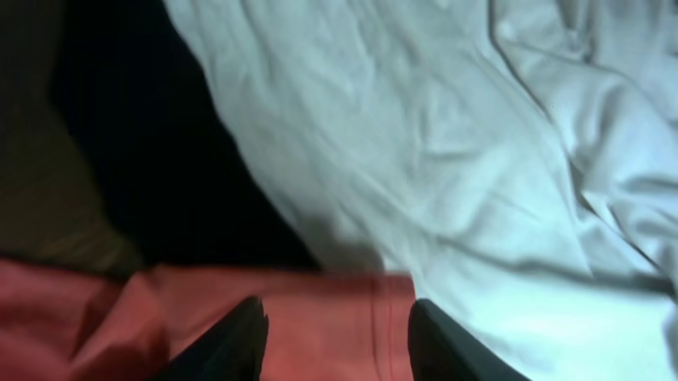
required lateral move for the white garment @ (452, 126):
Right
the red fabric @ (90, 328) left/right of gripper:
Left
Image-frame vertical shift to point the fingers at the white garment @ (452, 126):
Up
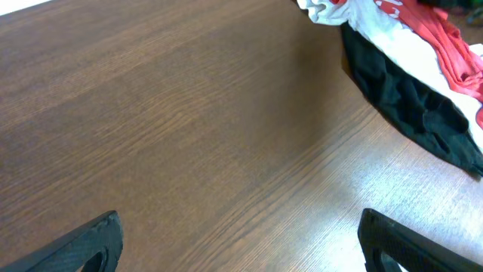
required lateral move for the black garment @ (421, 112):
Right
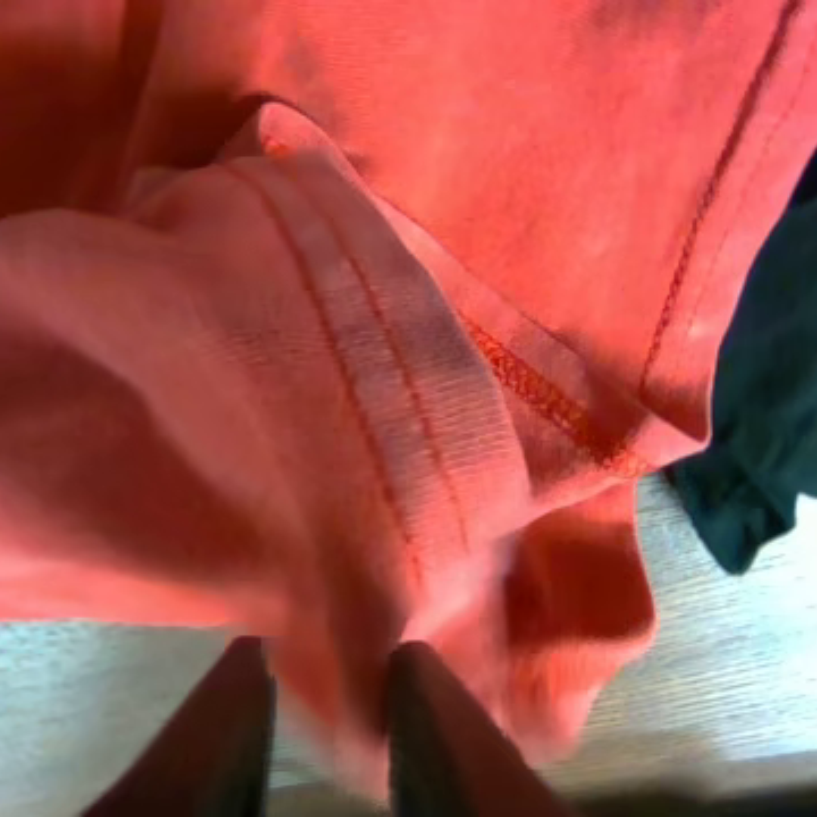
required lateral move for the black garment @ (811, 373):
Right
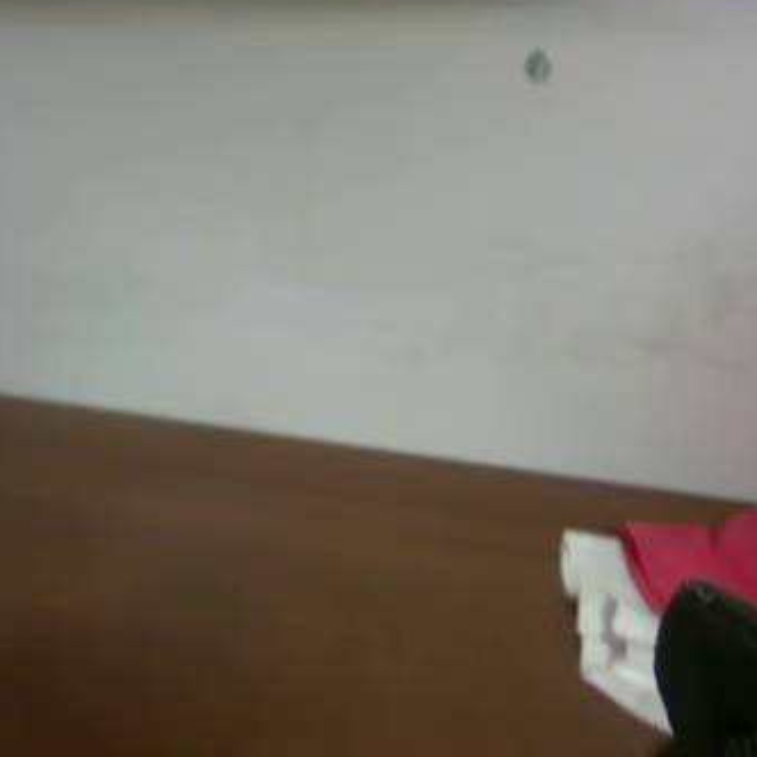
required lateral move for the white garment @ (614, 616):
Right
